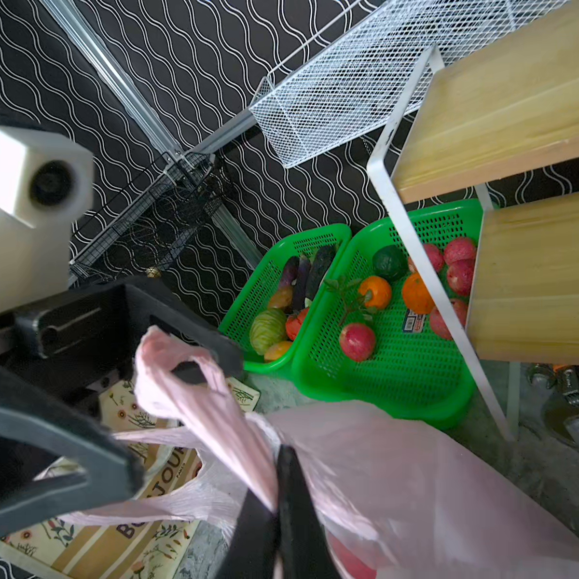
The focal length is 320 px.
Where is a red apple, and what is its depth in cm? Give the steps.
Pixel: (356, 338)
Endpoints: (341, 331), (373, 350)
Span in pixels = √((373 − 341)² + (350 − 331)²) = 37 px
Physical span ≈ 5.9 cm
Distance = focal length × physical span / span in pixels = 320 × 5.9 / 37 = 51.0 cm
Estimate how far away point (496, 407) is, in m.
0.335
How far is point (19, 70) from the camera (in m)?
0.617
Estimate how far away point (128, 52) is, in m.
0.700
